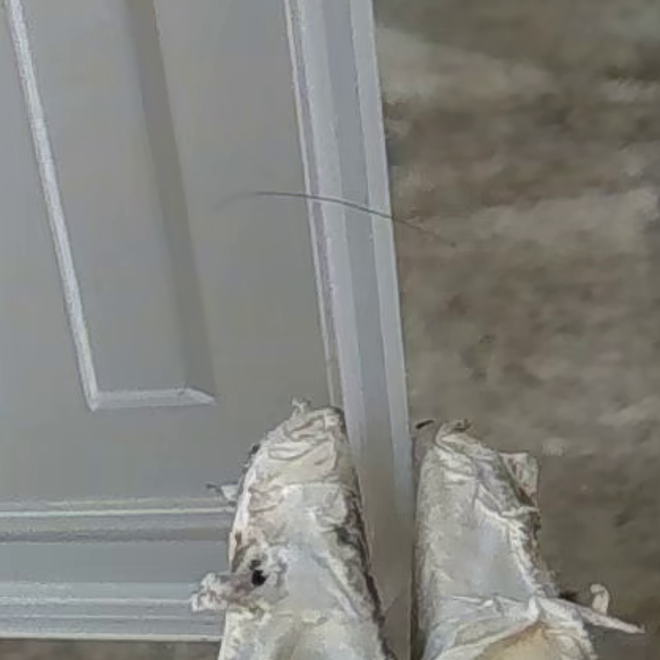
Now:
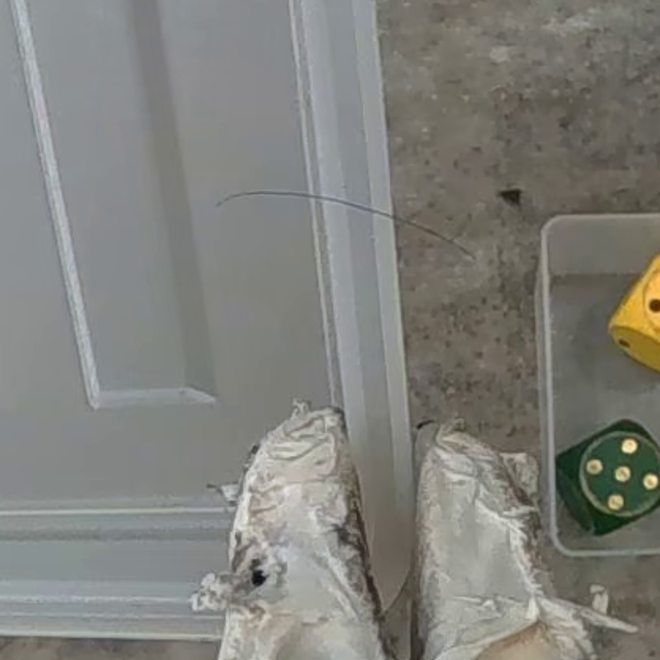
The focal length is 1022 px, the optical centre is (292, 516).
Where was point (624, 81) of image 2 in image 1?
out of view
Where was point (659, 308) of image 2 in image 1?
out of view
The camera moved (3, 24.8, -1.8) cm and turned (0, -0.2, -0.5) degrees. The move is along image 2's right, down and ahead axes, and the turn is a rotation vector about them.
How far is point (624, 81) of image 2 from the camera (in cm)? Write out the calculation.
Same point in image 1: out of view, so can't triangulate
Estimated depth: about 62.5 cm
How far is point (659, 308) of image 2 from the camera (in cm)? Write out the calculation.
Same point in image 1: out of view, so can't triangulate
Estimated depth: about 56.3 cm
